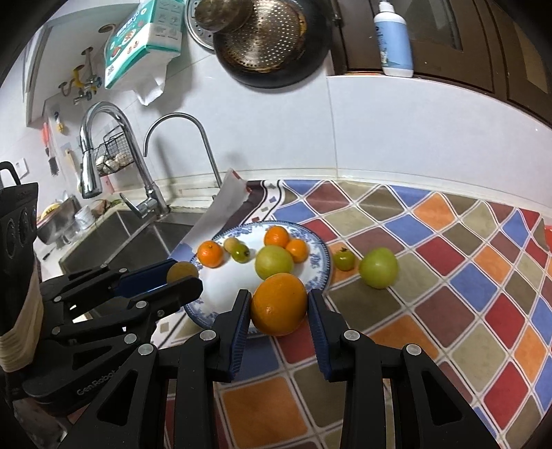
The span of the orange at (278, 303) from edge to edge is 3.1 centimeters.
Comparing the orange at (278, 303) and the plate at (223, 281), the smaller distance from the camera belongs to the orange.
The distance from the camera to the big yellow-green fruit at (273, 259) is 25.8 centimeters.
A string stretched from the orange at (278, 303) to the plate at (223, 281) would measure 21.0 centimeters.
